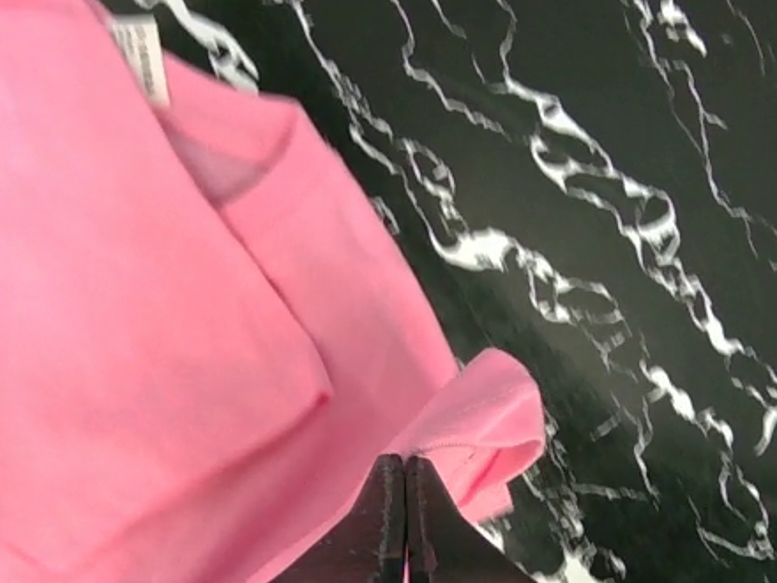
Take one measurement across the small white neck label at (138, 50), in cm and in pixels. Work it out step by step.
Physical span ~ 3.1 cm
Edge pixels: (132, 16), (149, 99)
Apparent span = sqrt((149 - 132)**2 + (99 - 16)**2) = 85 px
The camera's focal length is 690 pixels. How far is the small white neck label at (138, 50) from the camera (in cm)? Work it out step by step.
Distance = focal length * physical span / apparent span = 690 * 3.1 / 85 = 25.2 cm
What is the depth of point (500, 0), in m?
0.273
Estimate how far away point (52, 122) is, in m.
0.241
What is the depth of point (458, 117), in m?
0.275
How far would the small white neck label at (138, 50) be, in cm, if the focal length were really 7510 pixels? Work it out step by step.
Distance = focal length * physical span / apparent span = 7510 * 3.1 / 85 = 273.9 cm
